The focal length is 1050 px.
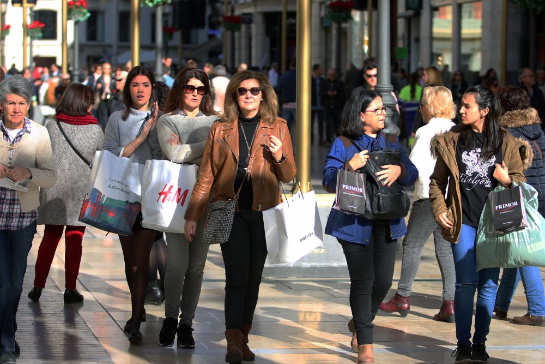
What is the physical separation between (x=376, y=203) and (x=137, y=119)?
1.84 m

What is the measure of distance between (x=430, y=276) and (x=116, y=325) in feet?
11.1

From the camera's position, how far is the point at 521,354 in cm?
660

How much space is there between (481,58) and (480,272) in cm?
2426

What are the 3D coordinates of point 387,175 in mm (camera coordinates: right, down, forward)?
(684, -39, 6199)

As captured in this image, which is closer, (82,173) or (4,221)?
(4,221)

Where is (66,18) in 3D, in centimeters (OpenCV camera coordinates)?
(-580, -458, 2939)

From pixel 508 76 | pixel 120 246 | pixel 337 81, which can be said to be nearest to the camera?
pixel 120 246

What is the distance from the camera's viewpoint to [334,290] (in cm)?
869

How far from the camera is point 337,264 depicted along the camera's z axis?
9.23 m

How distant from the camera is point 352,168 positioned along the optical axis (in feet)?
20.3

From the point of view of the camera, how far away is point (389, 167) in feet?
20.4

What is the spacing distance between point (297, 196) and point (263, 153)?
0.33 metres

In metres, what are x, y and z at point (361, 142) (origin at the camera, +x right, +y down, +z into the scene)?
(0.54, -0.24, 6.37)

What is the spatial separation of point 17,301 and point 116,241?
16.3ft

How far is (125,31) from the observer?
3027 inches

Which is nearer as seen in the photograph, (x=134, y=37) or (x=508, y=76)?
(x=134, y=37)

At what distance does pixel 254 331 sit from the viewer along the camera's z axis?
283 inches

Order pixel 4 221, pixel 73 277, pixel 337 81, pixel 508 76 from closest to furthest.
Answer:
pixel 4 221 < pixel 73 277 < pixel 337 81 < pixel 508 76

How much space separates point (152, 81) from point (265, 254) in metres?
1.60

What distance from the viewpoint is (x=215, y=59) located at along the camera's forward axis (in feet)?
231

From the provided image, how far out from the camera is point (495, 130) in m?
6.18

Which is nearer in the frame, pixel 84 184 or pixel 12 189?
pixel 12 189
